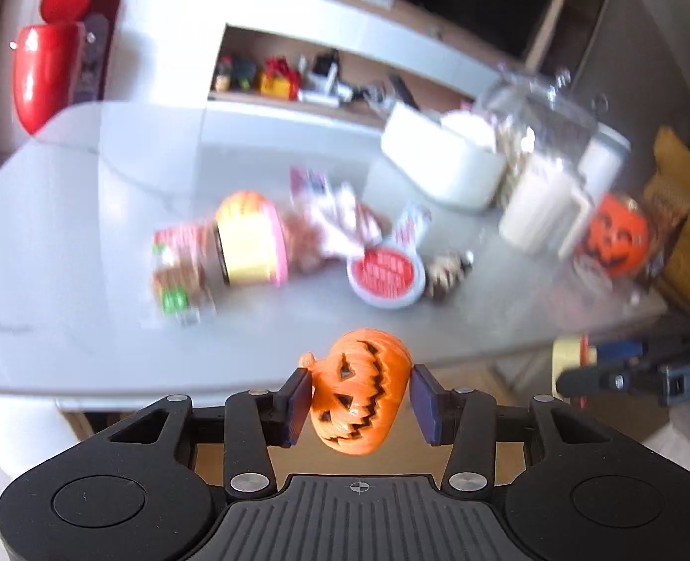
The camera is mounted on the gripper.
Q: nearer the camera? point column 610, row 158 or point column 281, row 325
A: Pretty sure it's point column 281, row 325.
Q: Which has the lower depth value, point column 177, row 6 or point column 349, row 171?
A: Point column 349, row 171 is closer to the camera.
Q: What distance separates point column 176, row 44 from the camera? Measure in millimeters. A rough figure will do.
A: About 1131 millimeters.
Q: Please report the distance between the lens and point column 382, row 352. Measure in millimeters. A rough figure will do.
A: Roughly 131 millimeters.
